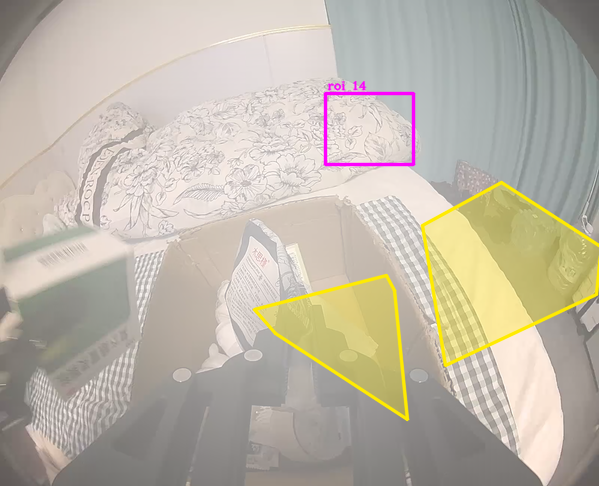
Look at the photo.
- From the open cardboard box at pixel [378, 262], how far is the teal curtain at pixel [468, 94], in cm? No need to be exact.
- 166 cm.
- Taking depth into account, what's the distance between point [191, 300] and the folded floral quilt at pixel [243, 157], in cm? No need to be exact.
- 39 cm.
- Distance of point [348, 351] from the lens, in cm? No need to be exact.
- 8 cm.
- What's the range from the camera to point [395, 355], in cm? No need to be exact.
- 18 cm.
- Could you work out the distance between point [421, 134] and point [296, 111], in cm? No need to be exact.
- 105 cm.
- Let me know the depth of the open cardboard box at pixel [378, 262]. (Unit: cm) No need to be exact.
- 20 cm.
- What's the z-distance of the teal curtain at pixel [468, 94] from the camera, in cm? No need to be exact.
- 95 cm.
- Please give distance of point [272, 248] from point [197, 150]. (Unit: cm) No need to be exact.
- 51 cm.
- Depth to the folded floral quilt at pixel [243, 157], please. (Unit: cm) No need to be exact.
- 52 cm.
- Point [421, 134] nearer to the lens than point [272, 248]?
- No.
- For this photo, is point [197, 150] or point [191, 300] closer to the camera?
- Point [191, 300].
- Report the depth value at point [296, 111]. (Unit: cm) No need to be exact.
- 59 cm.
